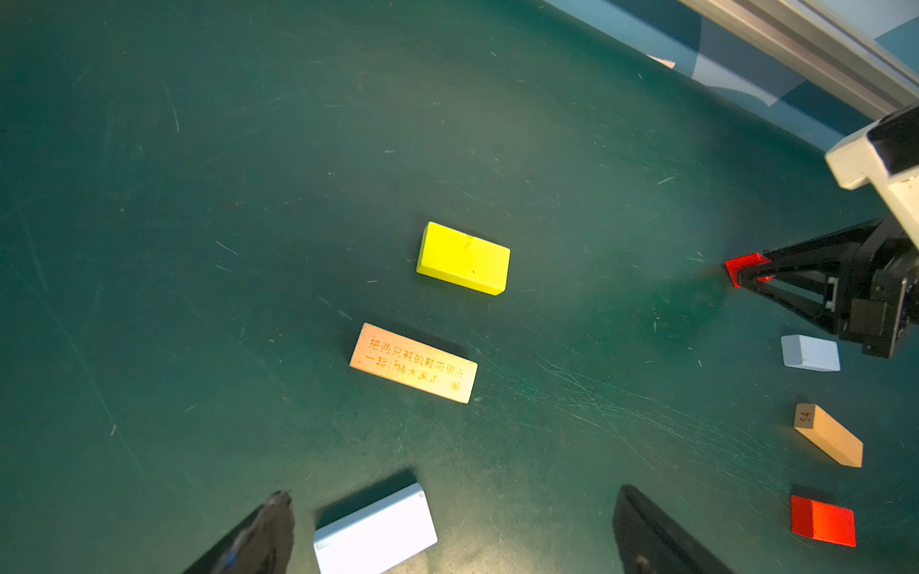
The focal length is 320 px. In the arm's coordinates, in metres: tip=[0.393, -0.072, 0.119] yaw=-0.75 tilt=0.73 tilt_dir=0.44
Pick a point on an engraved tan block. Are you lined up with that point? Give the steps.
Engraved tan block: at (412, 362)
Going straight down, the gripper lands at: (400, 423)
Gap right in the image ≈ 0.005 m
Gap up in the image ≈ 0.033 m
Image right, in the arm's axes = (cos(yaw), sin(yaw)) = (cos(-0.75), sin(-0.75)) = (0.732, -0.682)
Image up, in the arm's axes = (-sin(yaw), cos(yaw)) = (0.682, 0.732)
Move = gap right × image right + gap up × image up = 0.005 × (0.732, -0.682) + 0.033 × (0.682, 0.732) = (0.026, 0.021) m
Target = tip + move = (0.393, -0.072) + (0.026, 0.021) = (0.419, -0.051) m
Distance to move = √(0.026² + 0.021²) = 0.033 m
Lined up (within 0.02 m)? 0.033 ≥ 0.02, so no
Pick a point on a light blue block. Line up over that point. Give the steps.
Light blue block: at (375, 535)
Going straight down, the gripper lands at: (400, 423)
Gap right in the image ≈ -0.013 m
Gap up in the image ≈ -0.049 m
Image right, in the arm's axes = (cos(yaw), sin(yaw)) = (cos(-0.75), sin(-0.75)) = (0.732, -0.682)
Image up, in the arm's axes = (-sin(yaw), cos(yaw)) = (0.682, 0.732)
Move = gap right × image right + gap up × image up = -0.013 × (0.732, -0.682) + (-0.049) × (0.682, 0.732) = (-0.043, -0.027) m
Target = tip + move = (0.393, -0.072) + (-0.043, -0.027) = (0.350, -0.099) m
Distance to move = √((-0.043)² + (-0.027)²) = 0.051 m
Lined up before the move (within 0.02 m)? 0.051 ≥ 0.02, so no
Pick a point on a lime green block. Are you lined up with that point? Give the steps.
Lime green block: at (464, 258)
Going straight down, the gripper lands at: (400, 423)
Gap right in the image ≈ 0.034 m
Gap up in the image ≈ 0.095 m
Image right, in the arm's axes = (cos(yaw), sin(yaw)) = (cos(-0.75), sin(-0.75)) = (0.732, -0.682)
Image up, in the arm's axes = (-sin(yaw), cos(yaw)) = (0.682, 0.732)
Move = gap right × image right + gap up × image up = 0.034 × (0.732, -0.682) + 0.095 × (0.682, 0.732) = (0.090, 0.046) m
Target = tip + move = (0.393, -0.072) + (0.090, 0.046) = (0.483, -0.026) m
Distance to move = √(0.090² + 0.046²) = 0.101 m
Lined up (within 0.02 m)? 0.101 ≥ 0.02, so no
